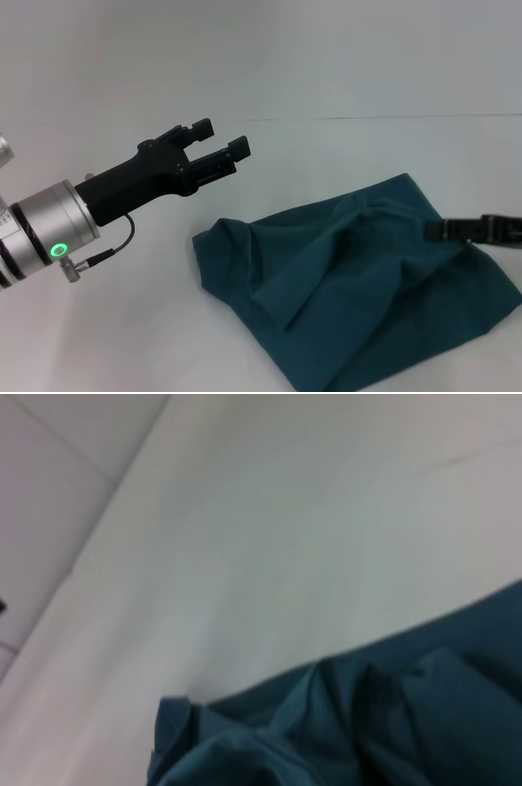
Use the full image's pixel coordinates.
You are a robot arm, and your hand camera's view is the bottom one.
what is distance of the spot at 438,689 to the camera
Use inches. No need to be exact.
11 inches

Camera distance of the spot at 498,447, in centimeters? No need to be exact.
38 centimeters

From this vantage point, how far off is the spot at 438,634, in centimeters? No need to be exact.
32 centimeters

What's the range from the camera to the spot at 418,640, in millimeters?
329 millimeters

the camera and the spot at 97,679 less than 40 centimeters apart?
no

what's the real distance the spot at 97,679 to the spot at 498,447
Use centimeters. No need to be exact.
49 centimeters

